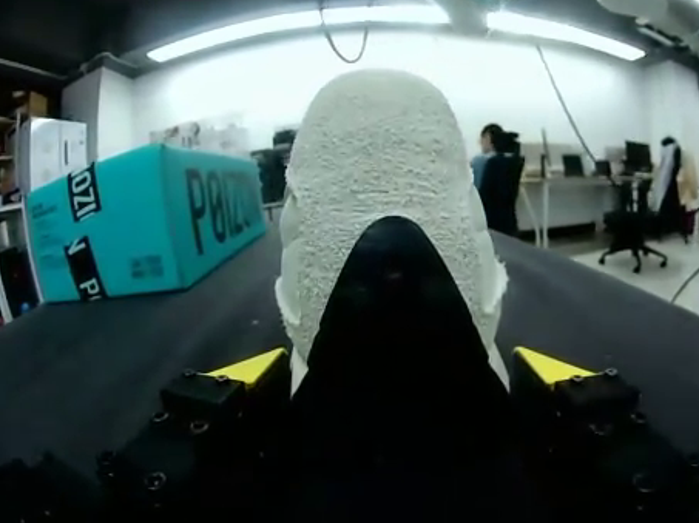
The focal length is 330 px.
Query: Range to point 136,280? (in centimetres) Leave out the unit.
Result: 31.5
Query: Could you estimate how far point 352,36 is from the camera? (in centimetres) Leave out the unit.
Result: 278.9
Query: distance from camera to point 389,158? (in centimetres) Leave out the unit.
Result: 8.2
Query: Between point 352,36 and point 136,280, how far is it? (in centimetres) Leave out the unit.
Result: 340.5
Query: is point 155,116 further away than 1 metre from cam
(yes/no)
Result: yes
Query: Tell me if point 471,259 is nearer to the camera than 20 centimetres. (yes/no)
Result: yes
